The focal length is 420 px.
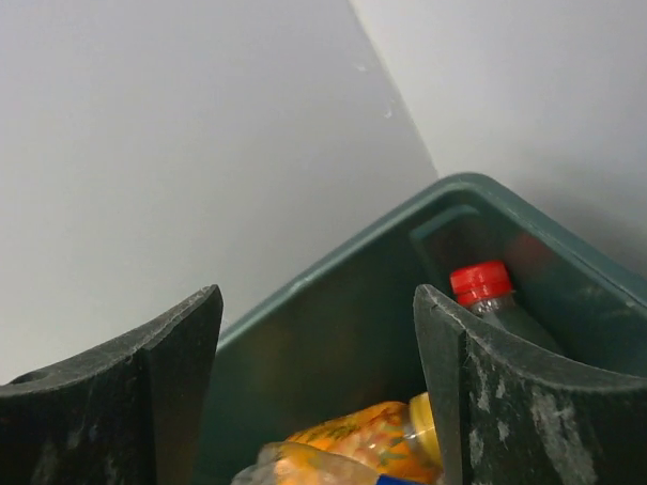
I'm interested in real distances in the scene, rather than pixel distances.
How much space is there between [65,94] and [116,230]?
0.09 meters

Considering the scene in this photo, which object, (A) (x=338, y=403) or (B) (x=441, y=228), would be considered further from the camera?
(A) (x=338, y=403)

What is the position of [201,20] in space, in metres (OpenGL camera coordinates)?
(-0.073, 0.133, -0.250)

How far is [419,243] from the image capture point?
0.24 m

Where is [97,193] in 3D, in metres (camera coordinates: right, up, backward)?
(-0.144, 0.031, -0.270)

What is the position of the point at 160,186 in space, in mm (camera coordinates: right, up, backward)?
(-109, 38, -283)

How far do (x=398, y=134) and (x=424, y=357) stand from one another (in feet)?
0.78

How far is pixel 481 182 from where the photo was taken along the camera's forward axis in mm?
220

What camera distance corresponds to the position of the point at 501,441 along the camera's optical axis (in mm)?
73

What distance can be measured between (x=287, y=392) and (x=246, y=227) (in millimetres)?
125

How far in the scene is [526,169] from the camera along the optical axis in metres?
0.24

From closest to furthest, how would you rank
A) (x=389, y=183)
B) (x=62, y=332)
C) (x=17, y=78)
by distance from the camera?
(x=17, y=78) < (x=62, y=332) < (x=389, y=183)

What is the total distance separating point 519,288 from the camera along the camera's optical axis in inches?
9.26

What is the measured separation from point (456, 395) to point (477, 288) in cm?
15.1

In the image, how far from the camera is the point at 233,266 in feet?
1.09

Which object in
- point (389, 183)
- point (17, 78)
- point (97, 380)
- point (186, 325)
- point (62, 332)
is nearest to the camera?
point (97, 380)

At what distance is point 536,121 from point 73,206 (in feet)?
0.90

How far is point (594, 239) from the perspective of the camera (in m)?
0.23

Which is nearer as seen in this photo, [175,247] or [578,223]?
[578,223]

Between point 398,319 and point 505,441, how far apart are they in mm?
199

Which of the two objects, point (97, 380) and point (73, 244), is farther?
point (73, 244)

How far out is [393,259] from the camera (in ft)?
0.80

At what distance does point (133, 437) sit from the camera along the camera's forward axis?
86mm
